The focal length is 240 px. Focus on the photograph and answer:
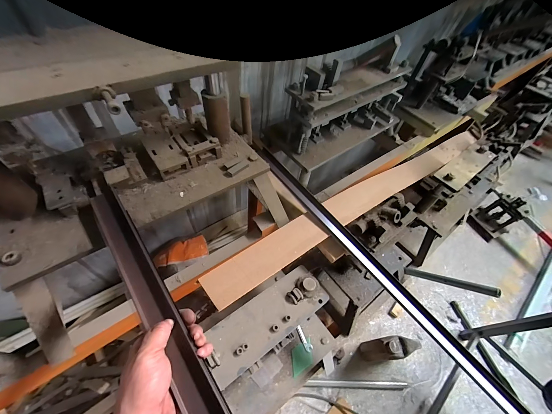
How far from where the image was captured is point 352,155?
6.436ft

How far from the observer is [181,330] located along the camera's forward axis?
1.042 ft

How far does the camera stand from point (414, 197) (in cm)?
115.3

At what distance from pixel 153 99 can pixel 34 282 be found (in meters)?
0.360

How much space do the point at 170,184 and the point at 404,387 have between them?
4.625 feet

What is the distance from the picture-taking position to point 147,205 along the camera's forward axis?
451mm

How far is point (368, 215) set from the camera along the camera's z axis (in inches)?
31.08

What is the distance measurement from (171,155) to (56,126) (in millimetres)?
333

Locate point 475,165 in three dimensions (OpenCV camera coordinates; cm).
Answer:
(85.9, -17.6, 102.9)

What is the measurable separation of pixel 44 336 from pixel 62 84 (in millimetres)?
425

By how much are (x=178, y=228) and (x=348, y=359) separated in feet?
3.651

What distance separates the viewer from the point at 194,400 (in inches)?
11.37

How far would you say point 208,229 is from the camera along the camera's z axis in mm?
1320

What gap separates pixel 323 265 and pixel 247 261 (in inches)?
18.54

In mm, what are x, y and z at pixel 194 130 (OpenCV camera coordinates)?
(-200, -187, 586)

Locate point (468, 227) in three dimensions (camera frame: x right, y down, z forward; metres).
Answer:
(1.381, 0.149, 1.717)

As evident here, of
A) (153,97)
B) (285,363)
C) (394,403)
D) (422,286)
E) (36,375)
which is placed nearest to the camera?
(153,97)

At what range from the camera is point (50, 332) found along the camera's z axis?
1.406ft

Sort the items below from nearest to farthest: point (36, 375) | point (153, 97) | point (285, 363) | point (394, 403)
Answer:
1. point (153, 97)
2. point (36, 375)
3. point (285, 363)
4. point (394, 403)

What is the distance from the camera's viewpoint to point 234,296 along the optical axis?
0.527m

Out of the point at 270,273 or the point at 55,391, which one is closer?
the point at 270,273

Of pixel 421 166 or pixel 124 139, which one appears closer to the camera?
pixel 124 139
